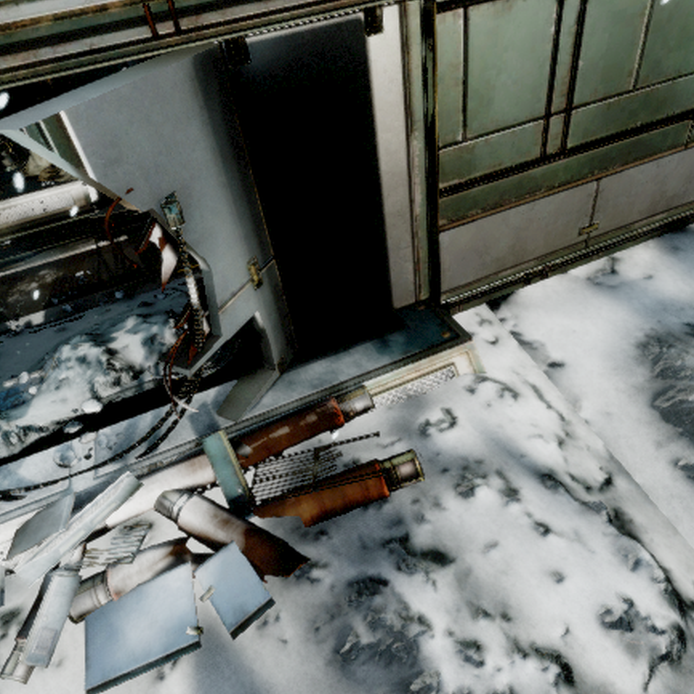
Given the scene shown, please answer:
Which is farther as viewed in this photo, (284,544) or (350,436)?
(350,436)

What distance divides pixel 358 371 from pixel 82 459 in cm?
248

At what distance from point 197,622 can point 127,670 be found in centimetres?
50

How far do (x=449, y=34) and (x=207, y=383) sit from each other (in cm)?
354

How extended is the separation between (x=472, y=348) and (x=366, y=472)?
5.56 feet

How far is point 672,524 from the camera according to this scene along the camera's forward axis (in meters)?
4.00

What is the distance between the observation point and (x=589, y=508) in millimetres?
3485

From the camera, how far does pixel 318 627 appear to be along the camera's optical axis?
3355 mm

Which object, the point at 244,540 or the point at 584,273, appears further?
the point at 584,273

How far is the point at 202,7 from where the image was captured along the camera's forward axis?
337 cm

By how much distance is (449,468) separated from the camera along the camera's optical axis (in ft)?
13.1

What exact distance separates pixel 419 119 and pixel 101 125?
2.49 m

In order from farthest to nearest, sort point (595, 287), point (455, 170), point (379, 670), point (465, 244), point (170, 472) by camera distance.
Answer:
point (595, 287) > point (465, 244) > point (455, 170) > point (170, 472) > point (379, 670)

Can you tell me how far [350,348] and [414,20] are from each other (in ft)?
9.06

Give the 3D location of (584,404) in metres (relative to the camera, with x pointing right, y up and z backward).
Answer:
(2.15, -0.51, -4.66)

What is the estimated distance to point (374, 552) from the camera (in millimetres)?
3560

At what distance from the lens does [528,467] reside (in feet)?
13.0

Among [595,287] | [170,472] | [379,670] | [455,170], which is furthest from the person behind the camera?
[595,287]

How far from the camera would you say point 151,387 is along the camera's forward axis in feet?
16.2

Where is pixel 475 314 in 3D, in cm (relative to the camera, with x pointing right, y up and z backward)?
(136, 35, -543)

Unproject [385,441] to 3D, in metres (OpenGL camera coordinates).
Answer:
(0.32, -0.79, -4.35)

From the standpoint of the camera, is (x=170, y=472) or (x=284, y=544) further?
(x=170, y=472)

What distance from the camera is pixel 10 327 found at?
6.72 m
